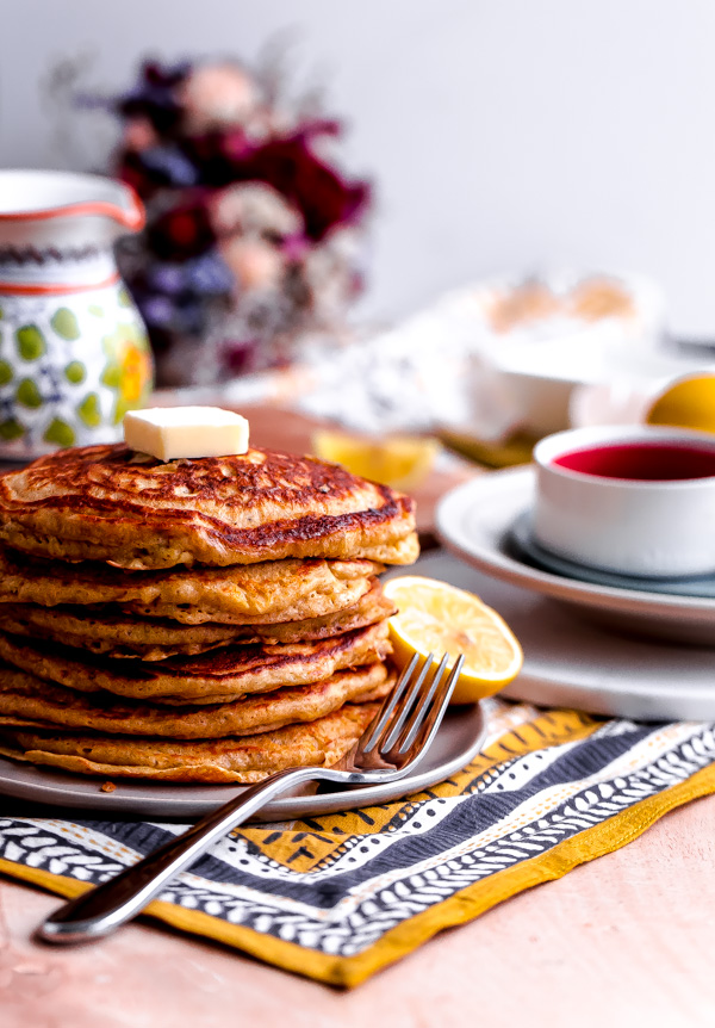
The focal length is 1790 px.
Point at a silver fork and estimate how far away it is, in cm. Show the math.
Location: (355, 768)
Edges: (44, 940), (462, 661)
Apparent size = √((462 − 44)² + (940 − 661)²) = 503 px
Real size ≈ 16.6 cm
Depth = focal length × real size ÷ apparent size = 1790 × 16.6 ÷ 503 = 59.1 cm
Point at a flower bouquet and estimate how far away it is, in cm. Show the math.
Location: (234, 222)
Edges: (200, 64), (265, 367)
Apparent size = √((265 − 200)² + (367 − 64)²) = 310 px
Real size ≈ 23.9 cm
Depth = focal length × real size ÷ apparent size = 1790 × 23.9 ÷ 310 = 138.0 cm
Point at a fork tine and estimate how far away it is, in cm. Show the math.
Location: (437, 708)
Edges: (418, 751), (462, 656)
Apparent size = √((462 − 418)² + (751 − 656)²) = 105 px
Real size ≈ 3.8 cm
Depth = focal length × real size ÷ apparent size = 1790 × 3.8 ÷ 105 = 64.8 cm
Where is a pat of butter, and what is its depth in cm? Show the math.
Location: (186, 432)
Edges: (124, 431), (247, 433)
Apparent size = √((247 − 124)² + (433 − 431)²) = 123 px
Real size ≈ 4.5 cm
Depth = focal length × real size ÷ apparent size = 1790 × 4.5 ÷ 123 = 65.5 cm
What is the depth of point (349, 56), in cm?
170.2
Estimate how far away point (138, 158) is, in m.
1.38
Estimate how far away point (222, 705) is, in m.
0.62
